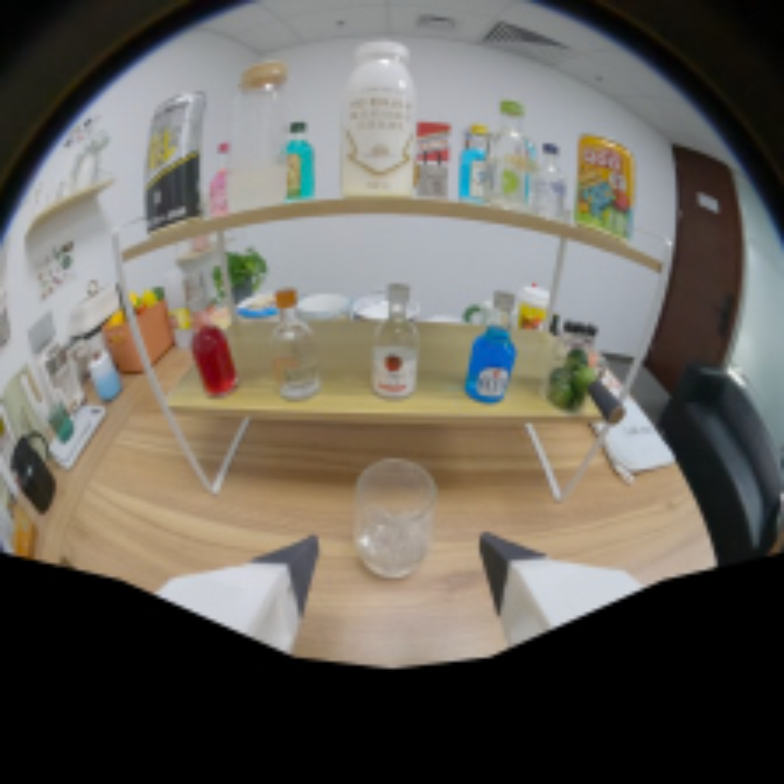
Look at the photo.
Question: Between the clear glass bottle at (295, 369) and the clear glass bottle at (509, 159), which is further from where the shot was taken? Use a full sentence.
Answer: When the clear glass bottle at (509, 159) and the clear glass bottle at (295, 369) are compared by camera distance, the farther is the clear glass bottle at (295, 369).

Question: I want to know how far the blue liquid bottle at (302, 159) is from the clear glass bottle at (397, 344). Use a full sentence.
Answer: The distance from the blue liquid bottle at (302, 159) to the clear glass bottle at (397, 344) is 22.6cm.

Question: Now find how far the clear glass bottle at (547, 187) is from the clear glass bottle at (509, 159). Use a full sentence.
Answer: Measured in 3D, the distance from the clear glass bottle at (509, 159) to the clear glass bottle at (547, 187) is 13.6cm.

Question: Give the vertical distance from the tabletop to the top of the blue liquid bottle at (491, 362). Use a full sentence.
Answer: The top of the blue liquid bottle at (491, 362) is 25.3cm above the tabletop.

